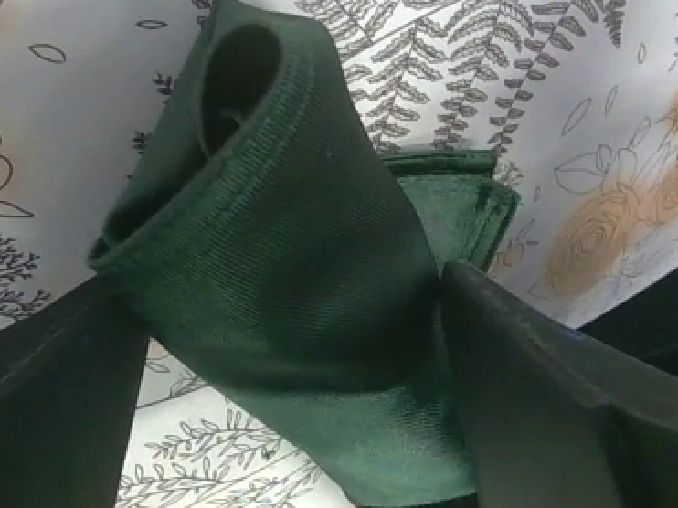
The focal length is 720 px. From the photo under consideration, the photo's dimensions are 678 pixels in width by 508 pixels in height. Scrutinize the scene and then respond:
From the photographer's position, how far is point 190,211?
10.4cm

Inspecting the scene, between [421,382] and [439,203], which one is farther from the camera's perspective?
[439,203]

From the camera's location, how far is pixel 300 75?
10.6cm

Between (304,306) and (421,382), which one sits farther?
(421,382)

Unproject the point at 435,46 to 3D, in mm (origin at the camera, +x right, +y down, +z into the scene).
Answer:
(22, -47, 159)

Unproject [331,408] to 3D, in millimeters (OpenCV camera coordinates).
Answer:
(-2, 30, 144)

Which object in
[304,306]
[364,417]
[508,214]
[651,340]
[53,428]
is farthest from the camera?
[508,214]

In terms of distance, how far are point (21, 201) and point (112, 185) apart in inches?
0.67

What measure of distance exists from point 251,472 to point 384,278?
0.337 feet

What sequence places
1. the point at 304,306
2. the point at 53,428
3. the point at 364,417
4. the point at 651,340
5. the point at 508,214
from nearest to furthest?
the point at 53,428 → the point at 304,306 → the point at 364,417 → the point at 651,340 → the point at 508,214

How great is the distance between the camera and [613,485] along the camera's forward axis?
7.2 cm

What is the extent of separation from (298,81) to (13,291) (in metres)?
0.073

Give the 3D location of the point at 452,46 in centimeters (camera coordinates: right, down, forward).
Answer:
(2.6, -4.7, 16.2)

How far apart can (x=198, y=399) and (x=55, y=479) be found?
87 millimetres

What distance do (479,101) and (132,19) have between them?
9.1 cm

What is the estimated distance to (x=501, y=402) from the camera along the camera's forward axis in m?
0.109

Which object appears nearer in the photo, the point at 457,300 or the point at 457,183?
the point at 457,300

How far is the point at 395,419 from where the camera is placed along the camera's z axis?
0.155m

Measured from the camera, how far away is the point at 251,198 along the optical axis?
0.107 metres

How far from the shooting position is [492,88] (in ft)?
0.579

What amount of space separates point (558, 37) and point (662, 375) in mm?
113

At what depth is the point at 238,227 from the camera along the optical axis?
4.28 inches

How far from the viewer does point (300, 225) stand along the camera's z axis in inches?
4.58
